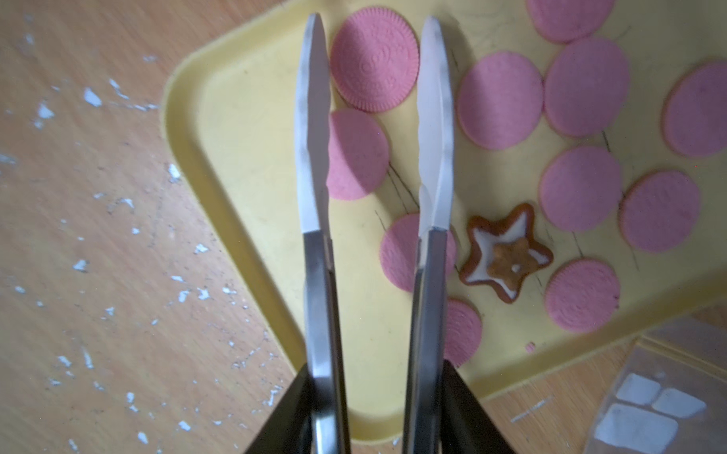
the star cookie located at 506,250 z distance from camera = 0.133 m
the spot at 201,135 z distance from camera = 0.137 m
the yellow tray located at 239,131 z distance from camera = 0.137 m
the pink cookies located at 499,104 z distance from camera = 0.132 m
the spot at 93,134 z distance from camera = 0.139 m
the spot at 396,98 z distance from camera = 0.133 m
